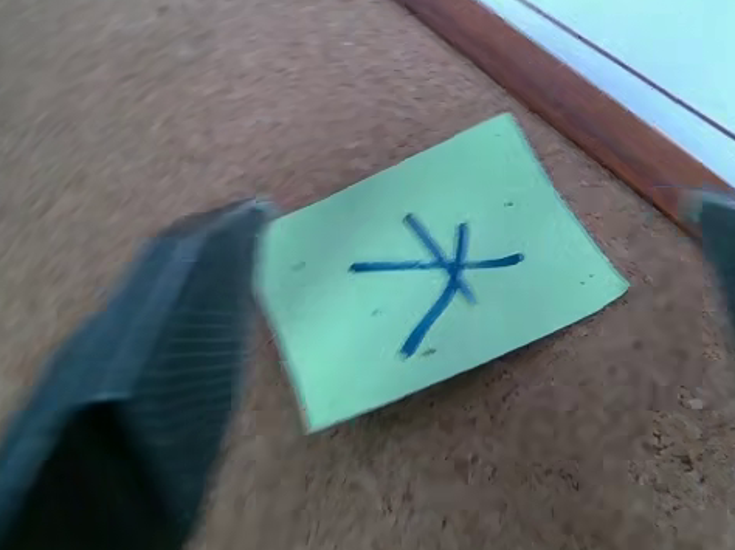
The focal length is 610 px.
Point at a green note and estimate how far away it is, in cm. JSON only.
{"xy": [452, 257], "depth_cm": 13.4}
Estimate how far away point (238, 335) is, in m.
0.086
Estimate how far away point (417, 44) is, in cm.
18.1
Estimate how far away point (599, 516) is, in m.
0.109
